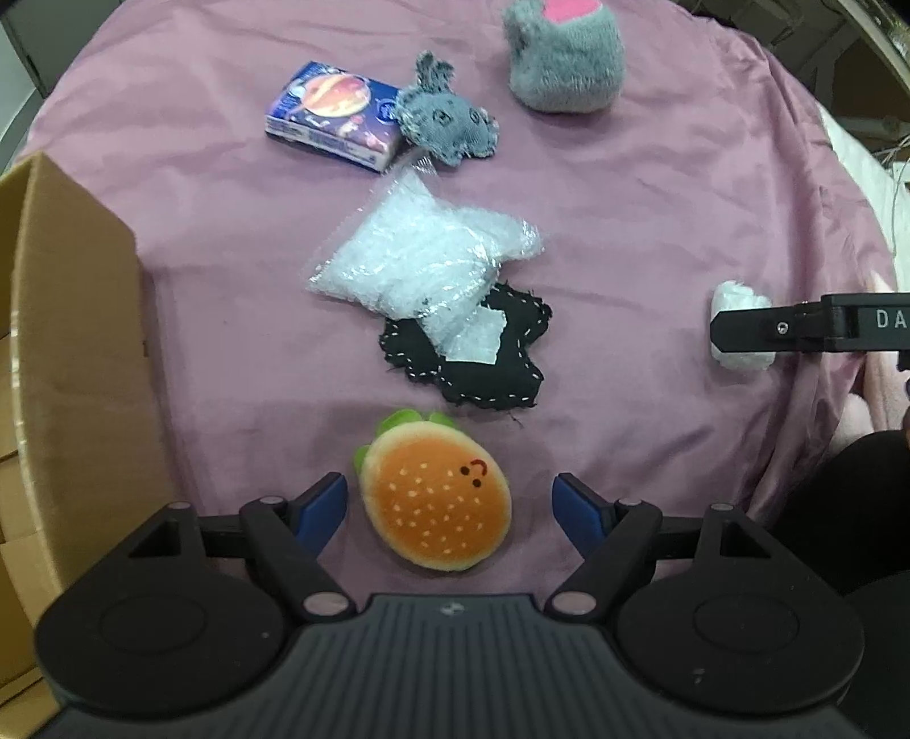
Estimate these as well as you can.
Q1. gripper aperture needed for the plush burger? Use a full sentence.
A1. A grasp on the plush burger requires a jaw opening of about 2.3 inches.

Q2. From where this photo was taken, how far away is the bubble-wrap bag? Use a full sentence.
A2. The distance between the lens and the bubble-wrap bag is 6.3 inches.

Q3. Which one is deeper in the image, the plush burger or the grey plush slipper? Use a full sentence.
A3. Looking at the grey plush slipper and the plush burger, the one further back is the grey plush slipper.

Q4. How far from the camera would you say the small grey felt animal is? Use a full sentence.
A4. The camera sees the small grey felt animal at a depth of 7.2 inches.

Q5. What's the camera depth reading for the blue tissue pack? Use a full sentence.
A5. The distance between the lens and the blue tissue pack is 7.0 inches.

